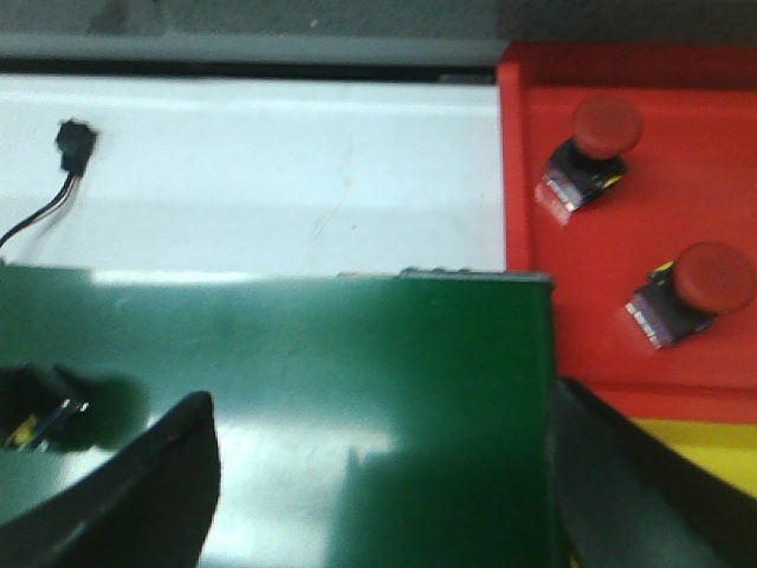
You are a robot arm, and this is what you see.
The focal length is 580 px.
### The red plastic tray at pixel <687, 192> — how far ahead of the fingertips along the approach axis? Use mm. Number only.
278

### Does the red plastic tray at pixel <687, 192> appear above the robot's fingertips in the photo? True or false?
true

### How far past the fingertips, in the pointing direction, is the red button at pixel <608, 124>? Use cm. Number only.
22.9

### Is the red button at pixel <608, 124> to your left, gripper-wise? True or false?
false

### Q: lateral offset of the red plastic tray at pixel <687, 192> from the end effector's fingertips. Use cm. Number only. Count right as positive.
+19.8

